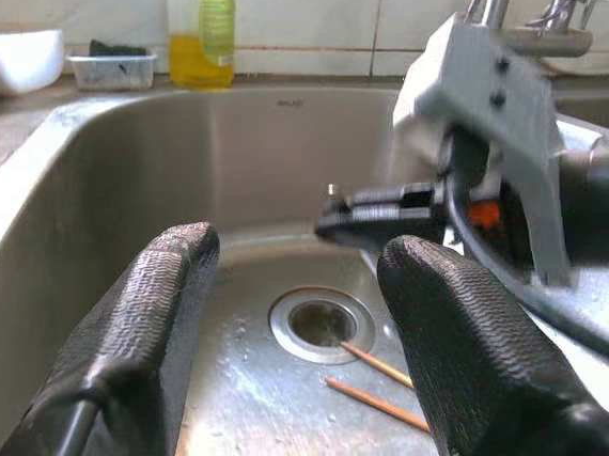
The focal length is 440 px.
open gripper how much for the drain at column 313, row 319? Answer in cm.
10.3 centimetres
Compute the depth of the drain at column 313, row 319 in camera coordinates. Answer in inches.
About 17.4 inches.
